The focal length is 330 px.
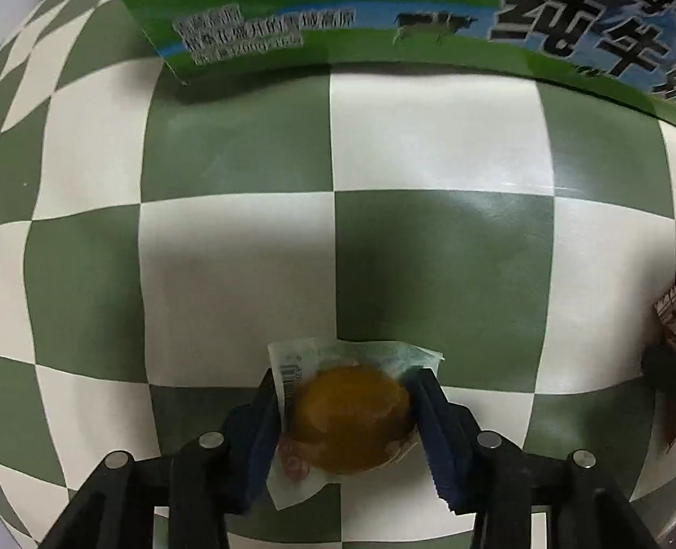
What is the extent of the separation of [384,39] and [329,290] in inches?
3.29

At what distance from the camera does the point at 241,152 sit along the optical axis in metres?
0.102

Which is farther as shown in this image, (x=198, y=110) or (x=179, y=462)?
(x=198, y=110)

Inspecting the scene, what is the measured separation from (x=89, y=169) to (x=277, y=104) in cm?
8.4

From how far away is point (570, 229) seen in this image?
0.322ft

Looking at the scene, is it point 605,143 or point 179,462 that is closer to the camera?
point 179,462

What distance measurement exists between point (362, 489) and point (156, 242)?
121 millimetres

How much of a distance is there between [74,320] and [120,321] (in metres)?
0.025

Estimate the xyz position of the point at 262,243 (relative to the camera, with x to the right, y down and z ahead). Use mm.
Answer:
(-24, -10, 105)

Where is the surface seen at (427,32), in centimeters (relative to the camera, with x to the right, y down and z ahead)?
(2.6, -7.4, 7.8)

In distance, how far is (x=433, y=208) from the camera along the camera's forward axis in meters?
0.102

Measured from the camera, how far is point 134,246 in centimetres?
10.6

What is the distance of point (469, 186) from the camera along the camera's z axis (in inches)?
3.96

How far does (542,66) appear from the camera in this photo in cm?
8.4

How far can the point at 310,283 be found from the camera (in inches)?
4.18

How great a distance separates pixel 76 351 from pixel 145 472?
0.253 feet

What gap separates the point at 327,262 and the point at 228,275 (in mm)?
33

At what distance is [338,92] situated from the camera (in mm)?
99

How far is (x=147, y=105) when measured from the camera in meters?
0.104

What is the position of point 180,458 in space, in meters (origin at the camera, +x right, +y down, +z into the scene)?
(-0.038, 0.044, 0.064)

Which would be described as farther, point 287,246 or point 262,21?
point 287,246
